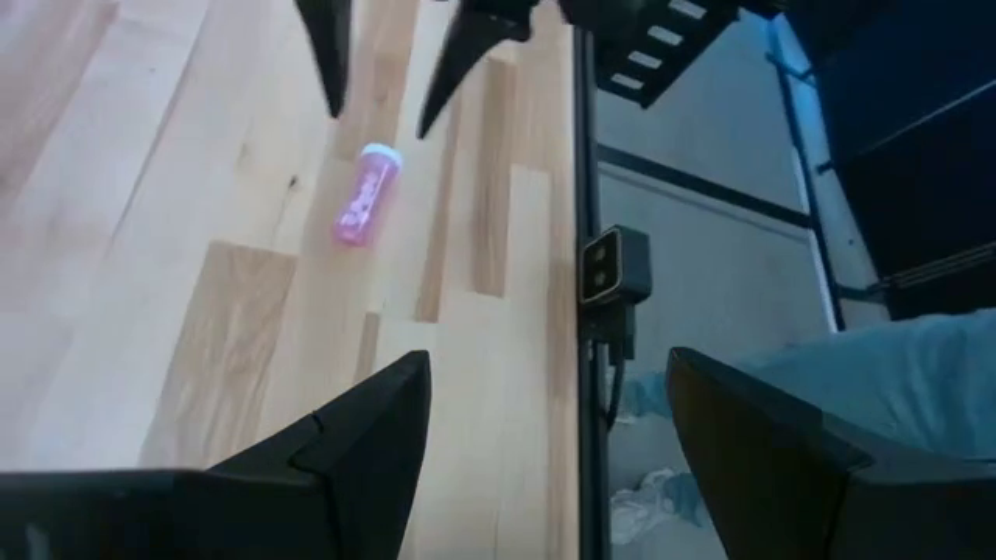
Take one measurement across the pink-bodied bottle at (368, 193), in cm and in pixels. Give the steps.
Physical size: about 6.4 cm
Opposite edges: (350, 242), (386, 146)
Size in pixels = sqrt((386 - 350)^2 + (242 - 146)^2) = 103 px
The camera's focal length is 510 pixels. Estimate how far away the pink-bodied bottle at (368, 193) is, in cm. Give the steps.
Depth = focal length * physical size / size in pixels = 510 * 6.4 / 103 = 31.7 cm
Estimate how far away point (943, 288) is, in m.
1.679
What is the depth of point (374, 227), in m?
0.319
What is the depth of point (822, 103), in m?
2.124
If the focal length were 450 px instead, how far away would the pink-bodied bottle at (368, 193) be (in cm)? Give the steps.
Depth = focal length * physical size / size in pixels = 450 * 6.4 / 103 = 28.0 cm
